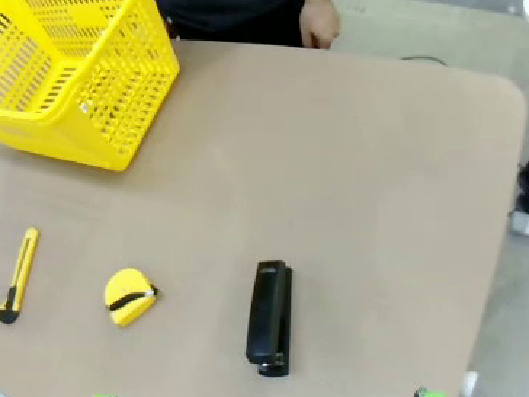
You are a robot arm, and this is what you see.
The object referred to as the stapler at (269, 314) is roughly 0.120 m long.
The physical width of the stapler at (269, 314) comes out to 0.041 m.
